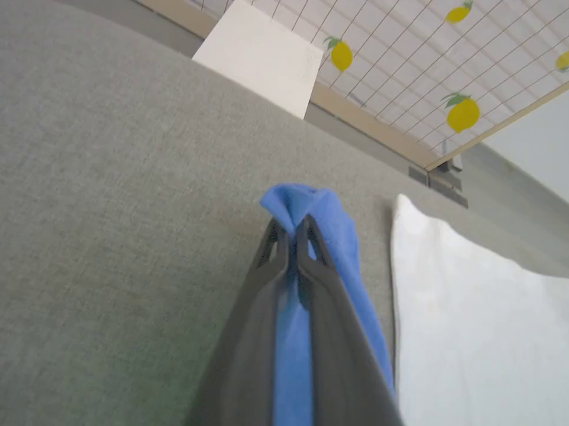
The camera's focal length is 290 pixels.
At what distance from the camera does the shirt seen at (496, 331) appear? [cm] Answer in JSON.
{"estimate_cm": 23.9}
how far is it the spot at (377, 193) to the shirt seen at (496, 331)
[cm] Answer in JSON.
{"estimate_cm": 14.9}
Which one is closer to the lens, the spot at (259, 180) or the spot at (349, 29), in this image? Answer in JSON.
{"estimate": "spot at (259, 180)"}
